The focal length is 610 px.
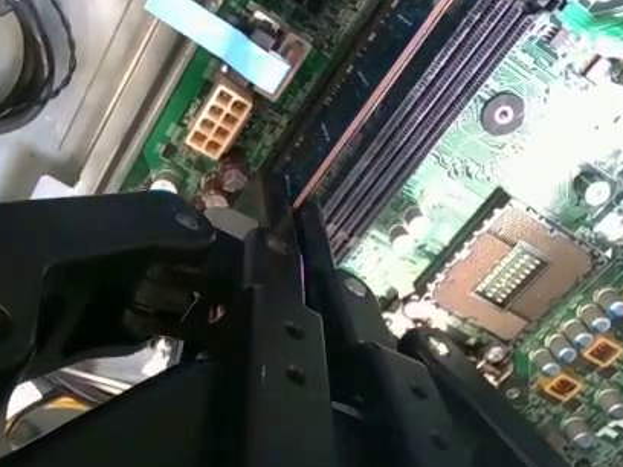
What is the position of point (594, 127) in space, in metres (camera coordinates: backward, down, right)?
(-0.174, -0.030, 0.078)

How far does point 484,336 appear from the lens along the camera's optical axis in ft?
0.68

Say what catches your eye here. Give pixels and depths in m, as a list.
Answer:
- ram [371, 54]: 0.142 m

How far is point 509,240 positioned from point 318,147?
2.90 inches

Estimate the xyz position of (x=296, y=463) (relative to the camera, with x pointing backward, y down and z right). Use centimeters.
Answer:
(-6.7, 2.6, -0.2)

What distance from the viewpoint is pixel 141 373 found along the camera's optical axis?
8.51 inches

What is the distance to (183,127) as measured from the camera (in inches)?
6.40

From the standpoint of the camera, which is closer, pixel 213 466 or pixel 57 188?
pixel 213 466

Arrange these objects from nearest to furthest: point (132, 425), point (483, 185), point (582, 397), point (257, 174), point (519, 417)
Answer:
point (132, 425) → point (519, 417) → point (257, 174) → point (483, 185) → point (582, 397)

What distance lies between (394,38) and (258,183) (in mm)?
48

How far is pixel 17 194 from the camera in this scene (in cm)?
18.3

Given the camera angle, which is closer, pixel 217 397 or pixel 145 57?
pixel 217 397

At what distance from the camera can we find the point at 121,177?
0.17 m

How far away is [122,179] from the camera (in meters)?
0.17

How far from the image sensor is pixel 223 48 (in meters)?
0.14

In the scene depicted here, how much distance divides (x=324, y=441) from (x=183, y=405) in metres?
0.02

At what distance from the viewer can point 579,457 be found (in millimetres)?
242

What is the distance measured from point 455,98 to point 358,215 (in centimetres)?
4.1
